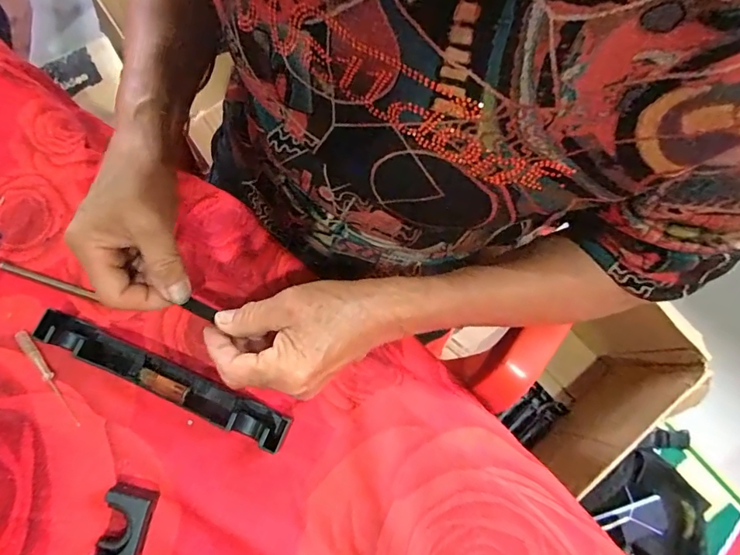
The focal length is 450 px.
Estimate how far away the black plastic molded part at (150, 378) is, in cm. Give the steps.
Opposite edges: (41, 319), (285, 436)
True size across the line of sight ≈ 19.5 cm
Size in pixels = sqrt((285 - 41)^2 + (436 - 319)^2) = 271 px
Depth = focal length * true size / size in pixels = 450 * 19.5 / 271 = 32.4 cm
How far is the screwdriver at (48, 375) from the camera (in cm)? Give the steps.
Opposite edges: (17, 332), (75, 416)
True size across the line of sight ≈ 7.6 cm
Size in pixels = sqrt((75 - 17)^2 + (416 - 332)^2) = 102 px
Depth = focal length * true size / size in pixels = 450 * 7.6 / 102 = 33.5 cm
